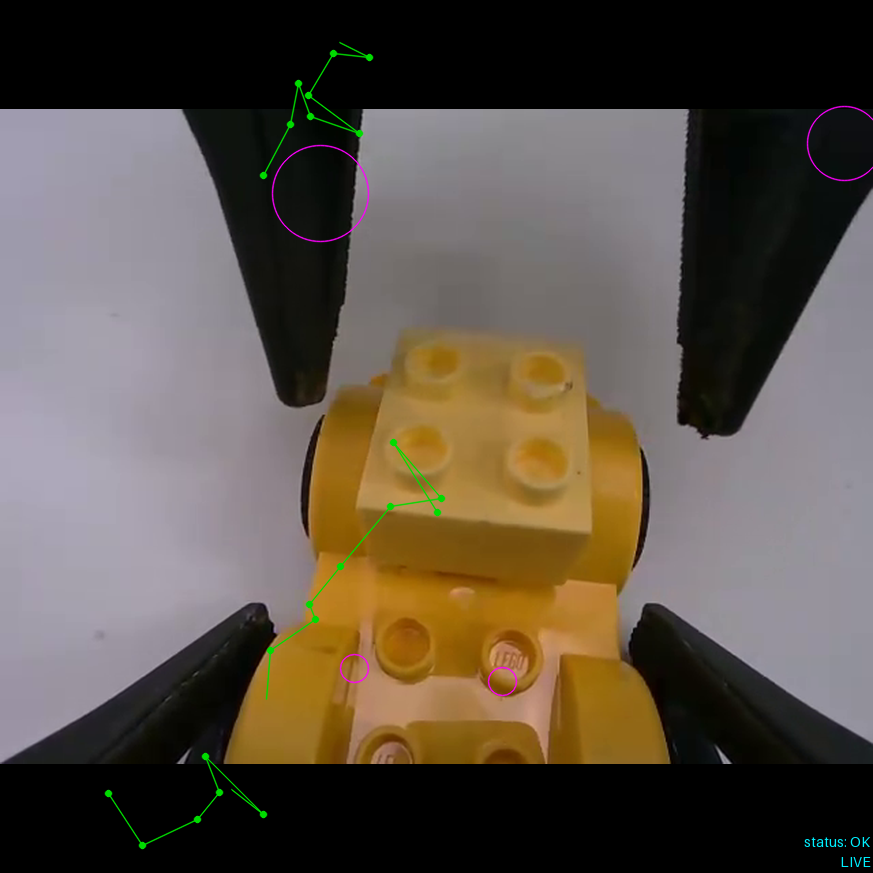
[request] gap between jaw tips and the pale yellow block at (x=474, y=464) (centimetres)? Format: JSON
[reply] {"estimate_cm": 3.6}
